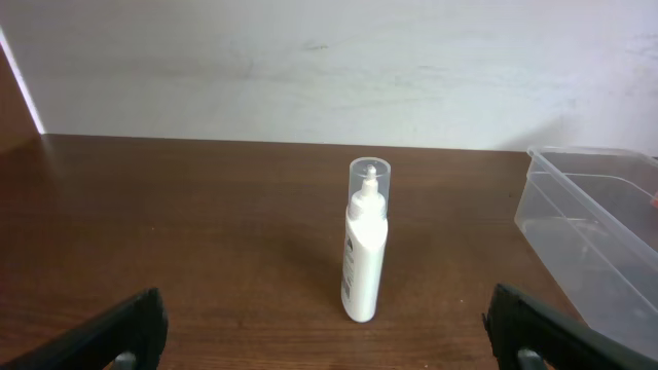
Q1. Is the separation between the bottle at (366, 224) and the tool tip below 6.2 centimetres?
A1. No

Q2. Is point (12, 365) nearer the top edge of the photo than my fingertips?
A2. No

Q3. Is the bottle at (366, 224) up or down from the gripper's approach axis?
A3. Down

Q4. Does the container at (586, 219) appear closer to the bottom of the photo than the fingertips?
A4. No

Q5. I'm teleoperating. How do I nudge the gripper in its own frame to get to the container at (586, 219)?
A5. Right by 22.5 centimetres / down by 8.2 centimetres / forward by 17.7 centimetres

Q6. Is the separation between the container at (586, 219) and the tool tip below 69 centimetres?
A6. Yes

